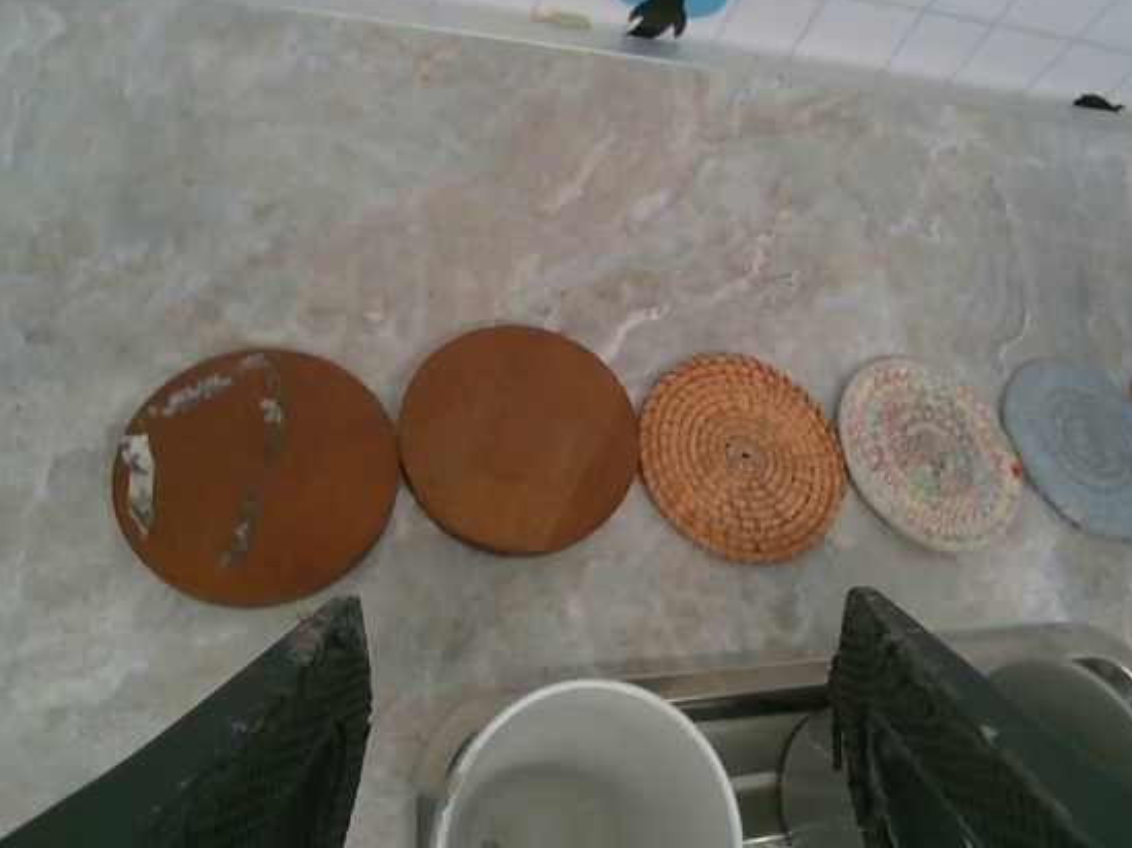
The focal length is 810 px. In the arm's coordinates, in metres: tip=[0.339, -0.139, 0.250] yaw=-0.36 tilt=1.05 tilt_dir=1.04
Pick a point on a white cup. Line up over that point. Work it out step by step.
White cup: pixel (586, 770)
Where the gripper would land: (460, 749)
Gap right in the picture ≈ 0.058 m
Gap up in the picture ≈ 0.003 m
Picture right, in the arm's axes = (cos(yaw), sin(yaw)) = (cos(-0.36), sin(-0.36)) = (0.936, -0.352)
Picture up, in the arm's axes = (-sin(yaw), cos(yaw)) = (0.352, 0.936)
Move = gap right × picture right + gap up × picture up = 0.058 × (0.936, -0.352) + 0.003 × (0.352, 0.936) = (0.055, -0.018) m
New position = tip + move = (0.339, -0.139) + (0.055, -0.018) = (0.394, -0.157) m
Distance to move = √(0.055² + (-0.018)²) = 0.058 m
Lined up already (within 0.02 m)? 0.058 ≥ 0.02, so no
